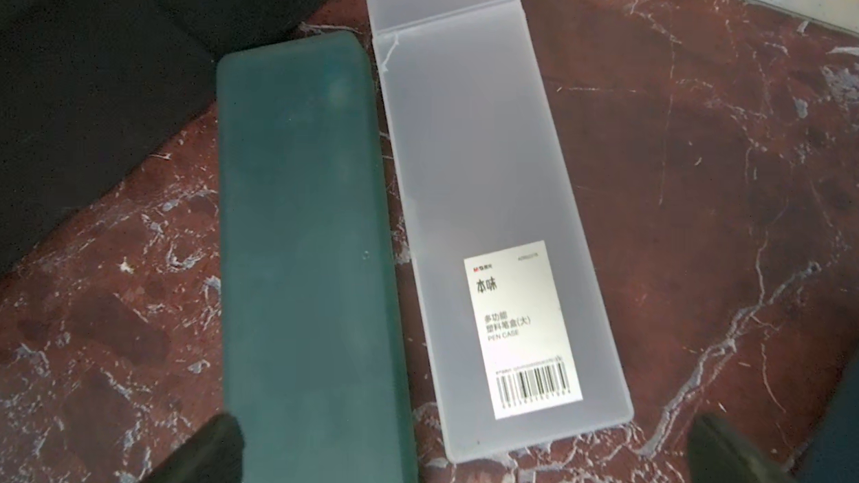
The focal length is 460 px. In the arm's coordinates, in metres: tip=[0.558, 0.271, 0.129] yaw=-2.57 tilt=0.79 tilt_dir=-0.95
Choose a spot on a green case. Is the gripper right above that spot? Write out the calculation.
Green case: at (309, 320)
Going straight down, the gripper lands at: (472, 394)
Error right in the image ≈ -0.062 m
Error up in the image ≈ 0.023 m
Image right, in the arm's axes = (cos(yaw), sin(yaw)) = (cos(-2.57), sin(-2.57)) = (-0.841, -0.541)
Image up, in the arm's axes = (-sin(yaw), cos(yaw)) = (0.541, -0.841)
Move = error right * image right + error up * image up = -0.062 * (-0.841, -0.541) + 0.023 * (0.541, -0.841) = (0.065, 0.014) m
Goal = tip + move = (0.558, 0.271) + (0.065, 0.014) = (0.623, 0.285) m
Distance to move = sqrt(0.065^2 + 0.014^2) = 0.066 m
Lined up (within 0.02 m)? 0.066 >= 0.02, so no
